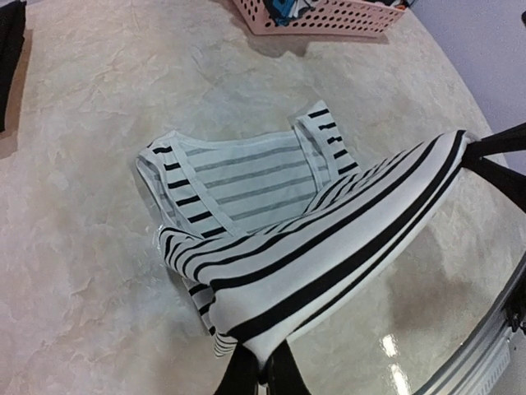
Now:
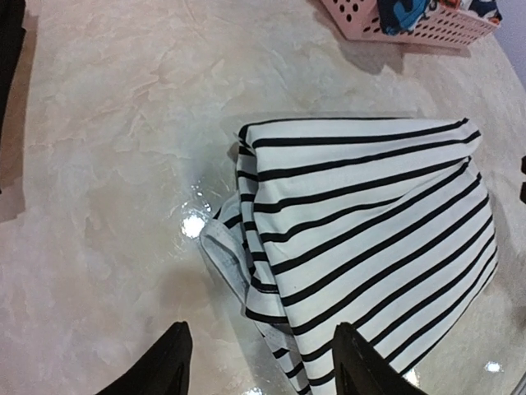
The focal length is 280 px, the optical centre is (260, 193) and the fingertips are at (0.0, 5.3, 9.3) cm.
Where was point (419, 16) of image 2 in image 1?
[294, 5]
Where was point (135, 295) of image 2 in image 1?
[81, 199]
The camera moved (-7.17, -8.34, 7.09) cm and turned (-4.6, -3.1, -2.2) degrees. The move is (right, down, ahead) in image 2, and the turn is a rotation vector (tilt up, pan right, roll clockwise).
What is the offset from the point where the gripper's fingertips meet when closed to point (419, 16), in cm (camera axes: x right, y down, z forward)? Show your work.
In image 1: (294, 5)
Lens distortion: too large to triangulate
Depth by eye ≈ 17.4 cm
Right of the camera ≈ 13.1 cm
Down from the camera ≈ -14.7 cm
Offset = (right, down, depth) − fingertips = (13.1, -14.7, 17.4) − (0.0, 5.3, 9.3) = (13.1, -20.0, 8.1) cm
Would the fingertips close on that exact spot? no
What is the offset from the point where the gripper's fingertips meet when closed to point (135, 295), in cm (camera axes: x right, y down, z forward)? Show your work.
In image 1: (81, 199)
Lens distortion: too large to triangulate
Depth by eye ≈ 15.9 cm
Right of the camera ≈ -8.1 cm
Down from the camera ≈ 6.5 cm
Offset = (right, down, depth) − fingertips = (-8.1, 6.5, 15.9) − (0.0, 5.3, 9.3) = (-8.1, 1.2, 6.6) cm
Would the fingertips close on that exact spot? no
